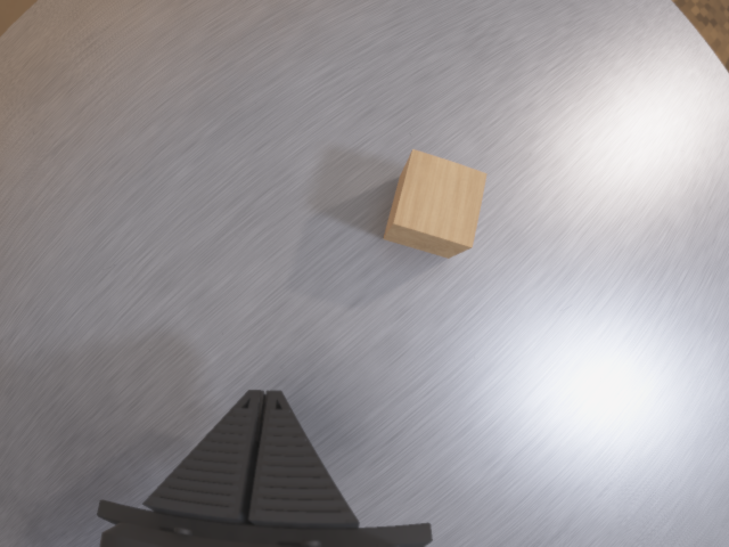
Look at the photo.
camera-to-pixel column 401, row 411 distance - 16.5 centimetres
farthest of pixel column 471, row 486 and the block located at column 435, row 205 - pixel column 471, row 486
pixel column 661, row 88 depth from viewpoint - 20.0 centimetres
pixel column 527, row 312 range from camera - 17.4 centimetres
